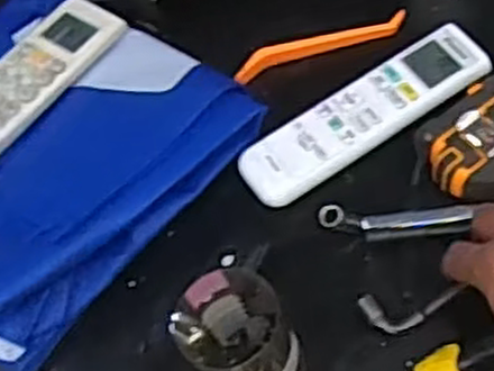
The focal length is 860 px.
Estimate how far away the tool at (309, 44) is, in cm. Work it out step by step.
Opposite edges: (236, 72), (405, 15)
Actual size across the line of sight ≈ 12.8 cm
Size in pixels = √((405 - 236)² + (72 - 15)²) = 178 px
Distance from the camera = focal length × actual size / size in pixels = 860 × 12.8 / 178 = 61.8 cm
